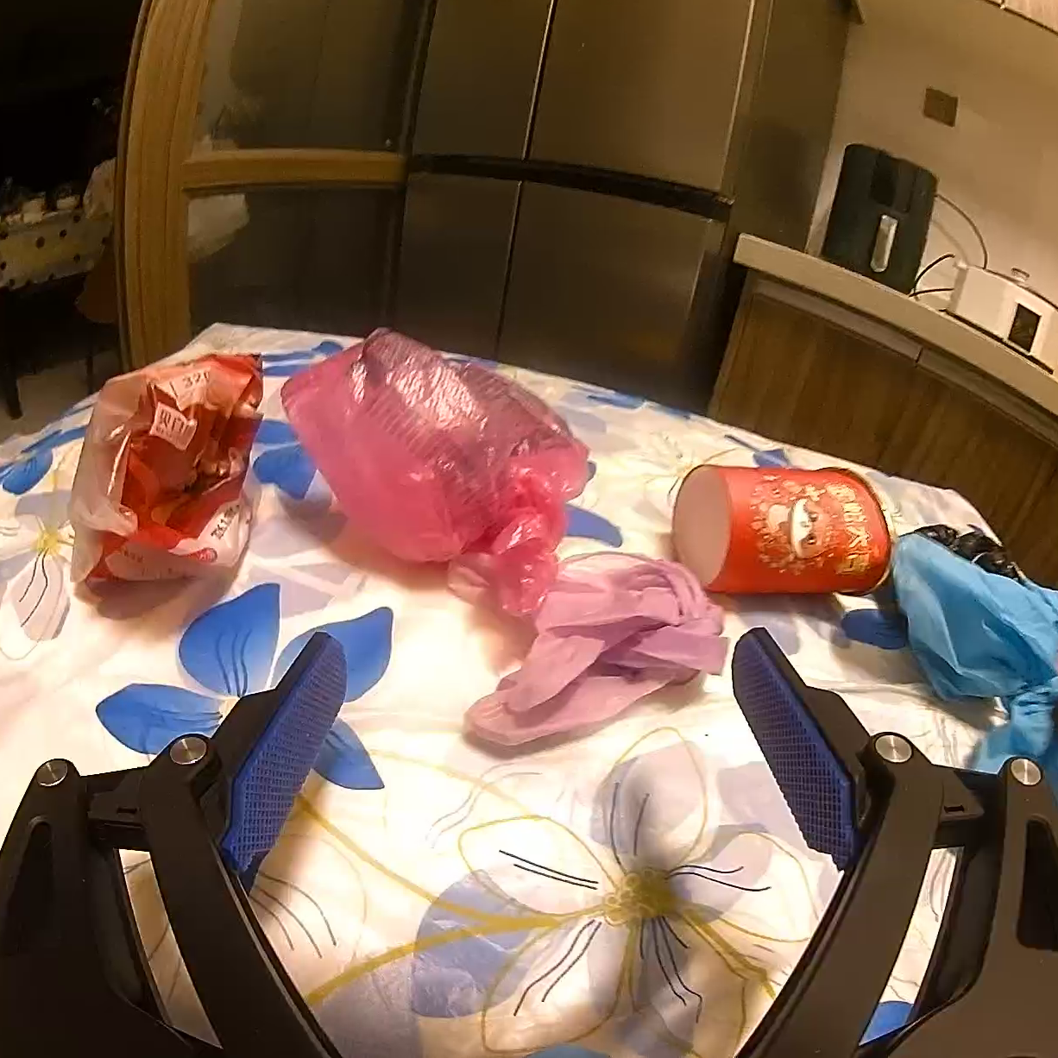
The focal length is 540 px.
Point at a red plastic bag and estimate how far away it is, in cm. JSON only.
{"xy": [437, 456], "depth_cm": 17.6}
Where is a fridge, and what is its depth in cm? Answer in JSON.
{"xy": [625, 105], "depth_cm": 64.8}
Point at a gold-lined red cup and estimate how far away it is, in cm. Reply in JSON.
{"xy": [754, 530], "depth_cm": 19.2}
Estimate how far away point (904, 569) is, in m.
0.181
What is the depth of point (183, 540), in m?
0.137
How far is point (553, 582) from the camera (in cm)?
17.1
